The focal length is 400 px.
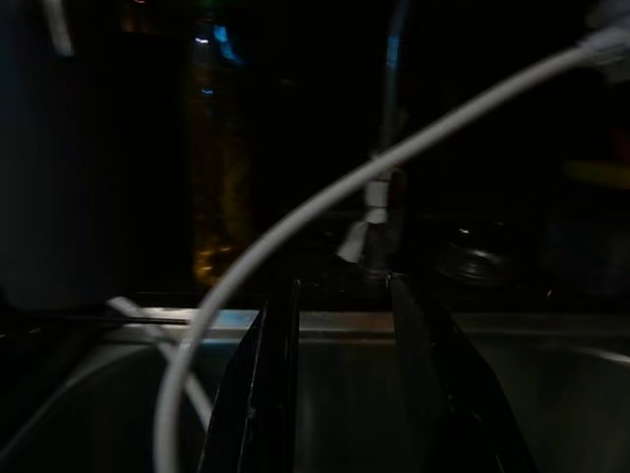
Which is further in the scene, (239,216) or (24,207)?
(239,216)

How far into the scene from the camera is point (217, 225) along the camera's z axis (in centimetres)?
38.4

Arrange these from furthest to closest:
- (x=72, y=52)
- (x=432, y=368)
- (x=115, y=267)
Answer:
(x=115, y=267) > (x=72, y=52) > (x=432, y=368)

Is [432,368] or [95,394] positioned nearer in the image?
[432,368]

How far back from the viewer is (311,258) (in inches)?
16.91

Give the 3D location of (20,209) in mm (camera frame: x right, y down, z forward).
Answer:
(-223, -16, 294)

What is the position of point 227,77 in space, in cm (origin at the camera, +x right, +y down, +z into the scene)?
(-7.9, -13.8, 35.3)

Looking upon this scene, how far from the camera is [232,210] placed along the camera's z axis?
1.252 ft

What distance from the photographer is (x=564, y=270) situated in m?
0.400

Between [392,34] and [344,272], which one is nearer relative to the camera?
[392,34]

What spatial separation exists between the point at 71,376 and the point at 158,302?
0.300 ft

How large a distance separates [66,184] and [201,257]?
132mm

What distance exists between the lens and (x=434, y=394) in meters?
0.069

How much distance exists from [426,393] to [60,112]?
331 millimetres

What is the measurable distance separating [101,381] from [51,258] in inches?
4.23

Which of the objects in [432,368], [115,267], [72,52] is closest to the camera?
[432,368]

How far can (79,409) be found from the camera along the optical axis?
0.968 feet

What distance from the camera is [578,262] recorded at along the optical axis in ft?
1.279

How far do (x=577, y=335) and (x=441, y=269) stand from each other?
0.130 meters

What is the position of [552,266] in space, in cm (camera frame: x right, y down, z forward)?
(25.0, 3.8, 41.1)

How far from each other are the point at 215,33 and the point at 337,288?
256mm

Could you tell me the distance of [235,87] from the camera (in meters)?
0.359

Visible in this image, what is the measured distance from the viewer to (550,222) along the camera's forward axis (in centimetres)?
42.2
